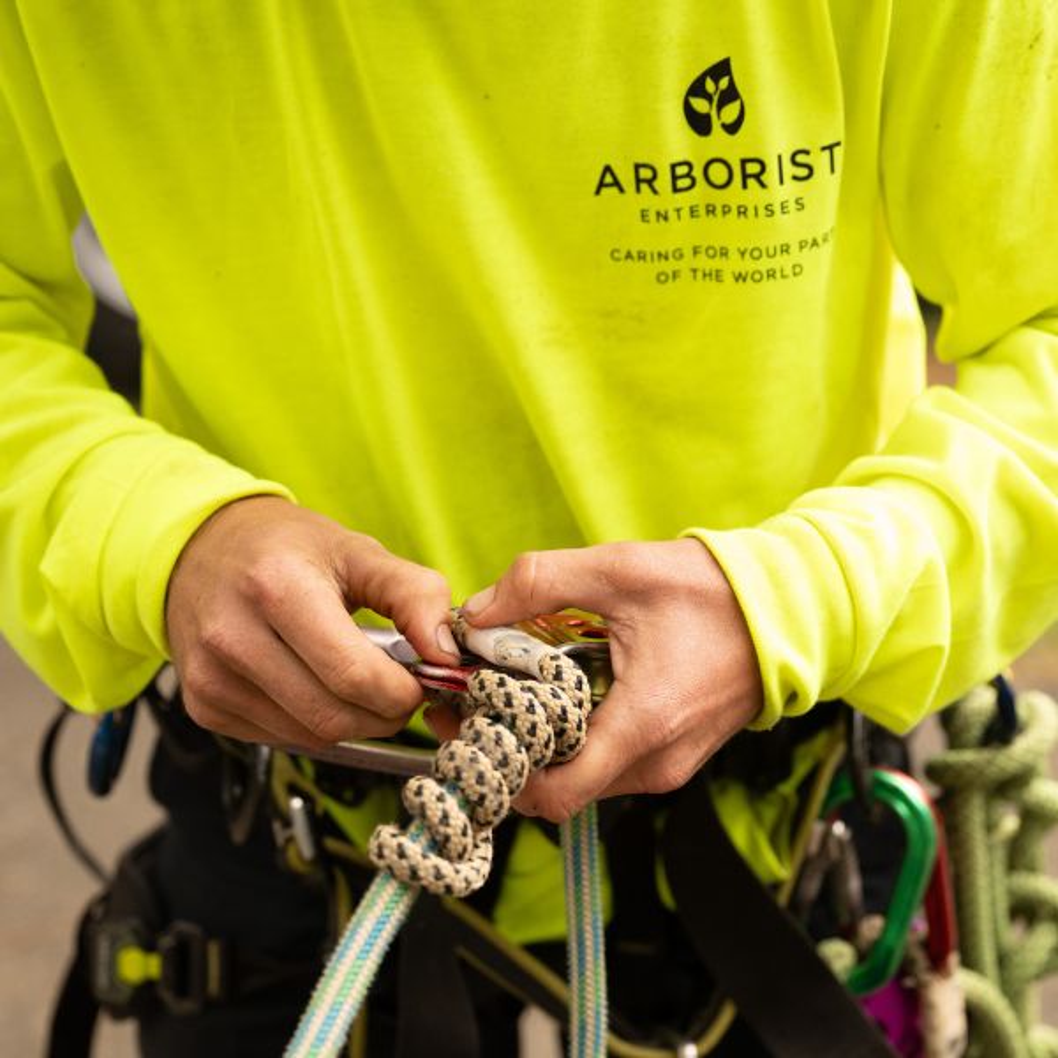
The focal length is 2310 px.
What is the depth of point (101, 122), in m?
0.964
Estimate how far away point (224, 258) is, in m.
0.987
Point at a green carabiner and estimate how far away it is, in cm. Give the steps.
Location: (908, 870)
Edge pixels: (884, 984), (900, 773)
Span in pixels = sqrt((900 - 884)^2 + (984 - 773)^2) = 212 px
Actual span ≈ 10.2 cm
Distance from the camera = focal length * actual span / span in pixels = 2310 * 10.2 / 212 = 111.1 cm
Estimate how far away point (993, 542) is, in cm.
94.6
